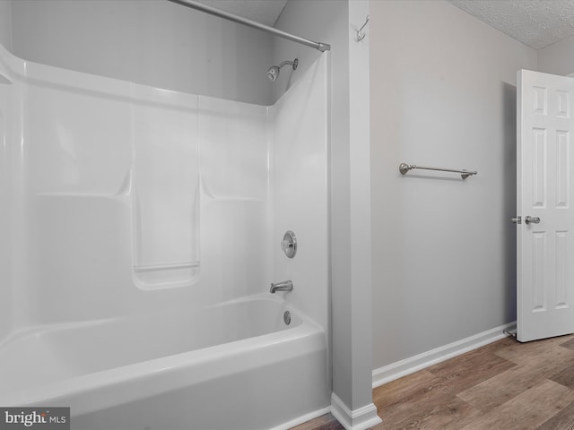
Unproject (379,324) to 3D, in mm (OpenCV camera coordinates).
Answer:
(552, 654, 1607)

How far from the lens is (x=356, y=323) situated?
1.28 metres

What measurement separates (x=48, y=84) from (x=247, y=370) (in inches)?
72.1

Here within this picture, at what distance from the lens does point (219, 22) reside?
76.9 inches

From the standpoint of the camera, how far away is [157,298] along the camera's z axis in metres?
1.73

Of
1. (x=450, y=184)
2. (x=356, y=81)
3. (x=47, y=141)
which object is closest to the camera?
(x=356, y=81)

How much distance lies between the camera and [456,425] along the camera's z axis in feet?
4.14

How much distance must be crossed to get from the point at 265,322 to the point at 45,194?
152cm

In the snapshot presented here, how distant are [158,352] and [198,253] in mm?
645

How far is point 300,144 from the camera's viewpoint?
1.64 meters

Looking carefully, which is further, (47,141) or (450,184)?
(450,184)

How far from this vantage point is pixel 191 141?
185cm

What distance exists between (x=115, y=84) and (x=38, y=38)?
0.40 metres

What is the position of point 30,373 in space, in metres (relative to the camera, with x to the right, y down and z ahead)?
(-1.22, 0.75, 1.28)

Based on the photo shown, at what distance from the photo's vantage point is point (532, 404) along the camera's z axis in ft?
4.54

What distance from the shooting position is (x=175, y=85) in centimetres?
182

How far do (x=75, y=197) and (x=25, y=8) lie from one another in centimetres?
103

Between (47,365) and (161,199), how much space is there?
40.5 inches

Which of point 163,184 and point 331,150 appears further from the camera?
point 163,184

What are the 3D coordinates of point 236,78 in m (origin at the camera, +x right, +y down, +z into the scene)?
(-0.38, -1.02, 2.02)

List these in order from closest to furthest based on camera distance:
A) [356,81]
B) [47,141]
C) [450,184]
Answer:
[356,81] < [47,141] < [450,184]

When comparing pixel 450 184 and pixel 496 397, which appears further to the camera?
pixel 450 184

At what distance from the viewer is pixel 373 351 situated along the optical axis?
159 cm
